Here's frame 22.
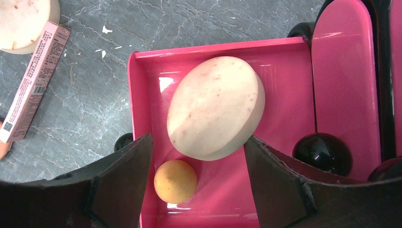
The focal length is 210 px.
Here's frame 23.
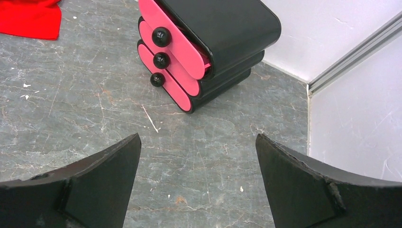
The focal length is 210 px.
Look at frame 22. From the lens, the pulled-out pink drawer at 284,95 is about 20.0 cm away.
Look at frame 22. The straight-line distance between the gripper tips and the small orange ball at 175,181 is 4.8 cm.
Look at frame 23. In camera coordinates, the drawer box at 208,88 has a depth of 36.8 cm.
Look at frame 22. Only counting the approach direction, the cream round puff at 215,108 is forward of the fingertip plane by 1.7 cm.
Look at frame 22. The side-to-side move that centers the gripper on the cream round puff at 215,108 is 1.3 cm to the right.
